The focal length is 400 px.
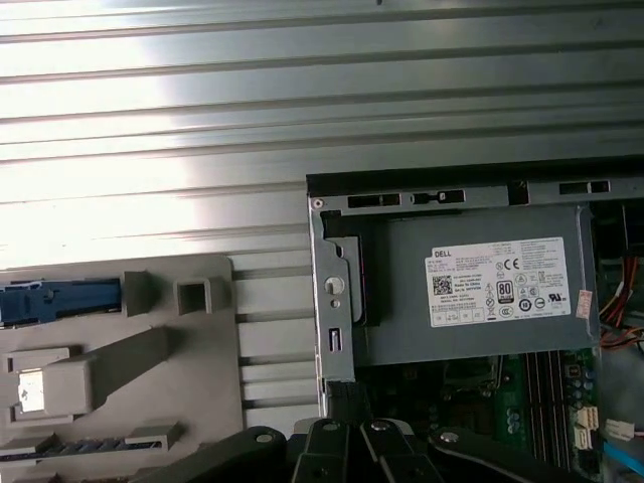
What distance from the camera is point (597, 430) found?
34.5 cm

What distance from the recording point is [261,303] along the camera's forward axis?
0.370 metres

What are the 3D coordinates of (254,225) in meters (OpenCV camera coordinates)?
(-0.063, -0.020, 0.373)

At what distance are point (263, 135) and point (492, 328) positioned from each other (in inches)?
10.47

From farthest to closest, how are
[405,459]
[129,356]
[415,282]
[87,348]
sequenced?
[87,348] > [129,356] > [415,282] > [405,459]

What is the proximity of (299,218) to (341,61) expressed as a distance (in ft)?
0.515

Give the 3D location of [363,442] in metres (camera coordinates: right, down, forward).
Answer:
(0.012, 0.055, 0.111)

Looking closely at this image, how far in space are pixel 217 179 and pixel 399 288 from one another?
0.753ft

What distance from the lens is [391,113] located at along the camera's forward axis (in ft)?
1.247

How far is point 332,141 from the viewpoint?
378 mm

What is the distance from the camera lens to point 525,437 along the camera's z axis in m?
0.350

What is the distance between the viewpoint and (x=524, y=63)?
38.5 cm

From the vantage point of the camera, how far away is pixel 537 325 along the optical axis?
8.45 inches

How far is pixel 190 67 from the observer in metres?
0.378

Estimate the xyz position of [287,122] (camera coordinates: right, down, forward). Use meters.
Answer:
(-0.033, -0.118, 0.378)

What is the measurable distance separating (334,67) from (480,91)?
14.3 cm

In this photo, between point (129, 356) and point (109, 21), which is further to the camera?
point (109, 21)

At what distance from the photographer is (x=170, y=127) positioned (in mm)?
375

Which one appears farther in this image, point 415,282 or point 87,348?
point 87,348

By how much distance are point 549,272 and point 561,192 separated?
0.043 metres

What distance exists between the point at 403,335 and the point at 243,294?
0.643ft

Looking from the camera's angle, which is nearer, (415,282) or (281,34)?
(415,282)

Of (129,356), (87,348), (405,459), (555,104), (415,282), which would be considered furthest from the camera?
(555,104)
